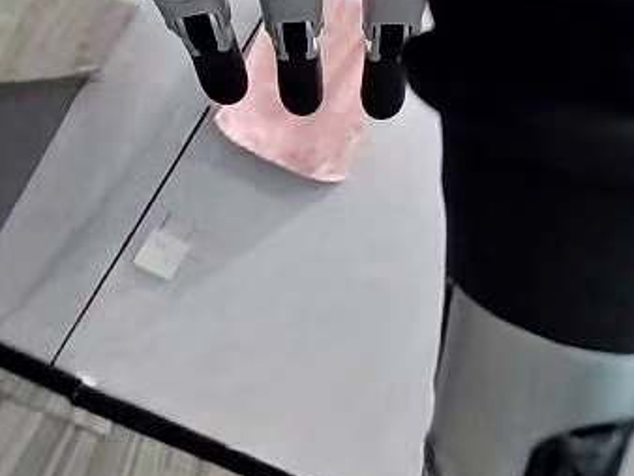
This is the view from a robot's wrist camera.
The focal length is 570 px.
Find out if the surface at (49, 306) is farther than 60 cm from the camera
Yes.

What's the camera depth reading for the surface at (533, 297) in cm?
8.1 cm.

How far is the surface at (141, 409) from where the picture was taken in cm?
119.4 cm.

